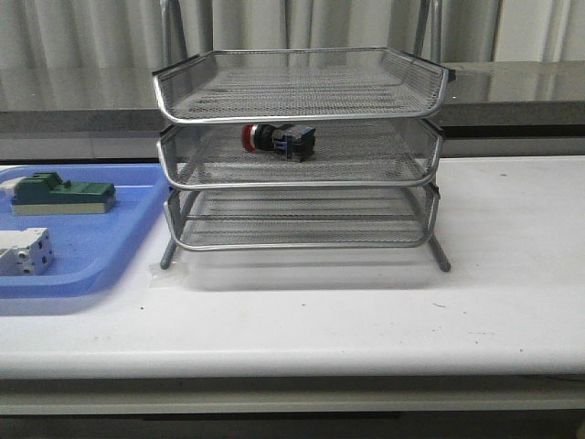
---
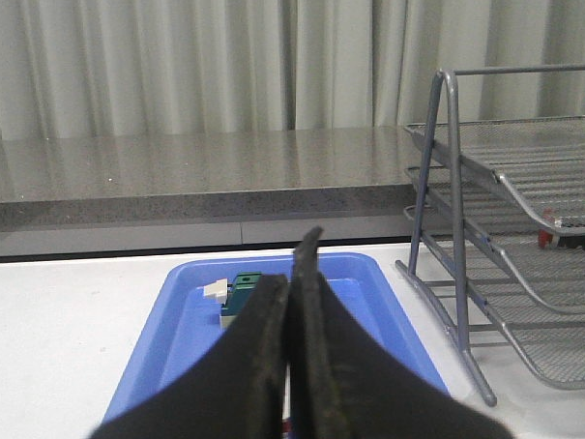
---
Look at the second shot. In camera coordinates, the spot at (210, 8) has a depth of 114.3 cm.
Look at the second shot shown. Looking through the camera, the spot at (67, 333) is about 53.3 cm away.
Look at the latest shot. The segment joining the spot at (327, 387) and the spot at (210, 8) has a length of 122.1 cm.
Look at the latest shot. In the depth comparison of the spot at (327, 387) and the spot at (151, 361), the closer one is the spot at (327, 387).
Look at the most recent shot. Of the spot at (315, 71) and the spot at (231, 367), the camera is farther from the spot at (315, 71).
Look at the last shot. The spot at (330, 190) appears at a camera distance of 70.7 cm.
